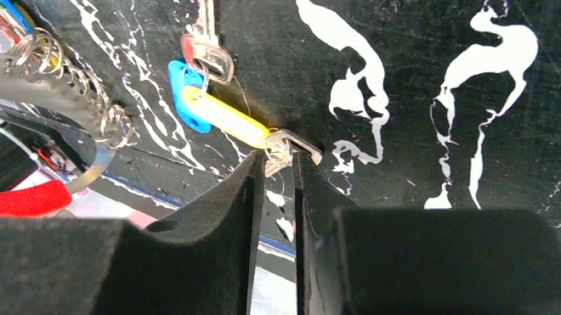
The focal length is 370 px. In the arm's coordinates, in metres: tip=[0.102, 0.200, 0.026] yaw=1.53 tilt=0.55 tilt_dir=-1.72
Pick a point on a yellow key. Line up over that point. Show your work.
Yellow key: pixel (213, 111)
Going straight down, the gripper lands at: (292, 137)
Error right in the image ≈ -0.040 m
Error up in the image ≈ -0.002 m
Image right, in the arm's axes = (cos(yaw), sin(yaw)) = (cos(1.53), sin(1.53)) = (0.041, 0.999)
Image up, in the arm's axes = (-sin(yaw), cos(yaw)) = (-0.999, 0.041)
Move = error right * image right + error up * image up = -0.040 * (0.041, 0.999) + (-0.002) * (-0.999, 0.041) = (0.000, -0.040) m
Goal = tip + move = (0.102, 0.200) + (0.000, -0.040) = (0.102, 0.160) m
Length of the move = sqrt(0.000^2 + (-0.040)^2) = 0.040 m
Lined up before moving (within 0.02 m)? 0.040 >= 0.02, so no
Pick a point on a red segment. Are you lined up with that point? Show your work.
Red segment: pixel (38, 200)
Going straight down, the gripper lands at: (292, 137)
Error right in the image ≈ -0.119 m
Error up in the image ≈ -0.055 m
Image right, in the arm's axes = (cos(yaw), sin(yaw)) = (cos(1.53), sin(1.53)) = (0.041, 0.999)
Image up, in the arm's axes = (-sin(yaw), cos(yaw)) = (-0.999, 0.041)
Move = error right * image right + error up * image up = -0.119 * (0.041, 0.999) + (-0.055) * (-0.999, 0.041) = (0.050, -0.121) m
Goal = tip + move = (0.102, 0.200) + (0.050, -0.121) = (0.152, 0.079) m
Length of the move = sqrt(0.050^2 + (-0.121)^2) = 0.131 m
Lined up (within 0.02 m)? 0.131 >= 0.02, so no
